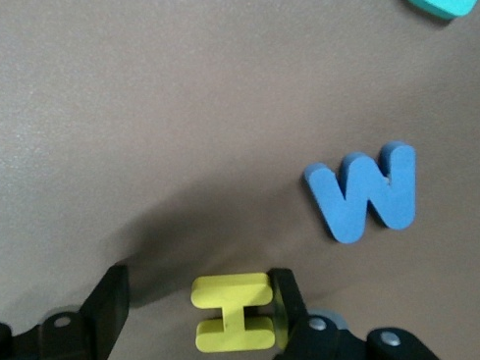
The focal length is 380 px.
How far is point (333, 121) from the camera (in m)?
0.138
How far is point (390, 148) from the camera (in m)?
0.136
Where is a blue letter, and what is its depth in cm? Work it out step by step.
Pixel: (390, 192)
Opposite edges: (319, 207), (414, 181)
Apparent span = sqrt((414 - 319)^2 + (207 - 181)^2) = 98 px
Actual span ≈ 3.5 cm
Distance = focal length * actual span / apparent span = 380 * 3.5 / 98 = 13.6 cm
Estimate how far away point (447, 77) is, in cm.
13.4
